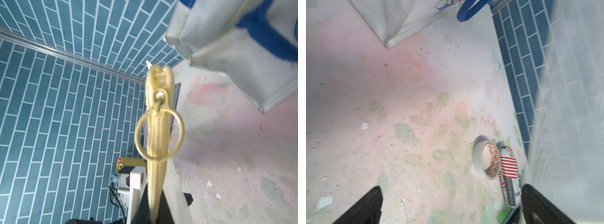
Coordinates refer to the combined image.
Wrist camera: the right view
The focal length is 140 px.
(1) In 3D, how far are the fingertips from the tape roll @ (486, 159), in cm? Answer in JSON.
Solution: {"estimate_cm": 32.9}
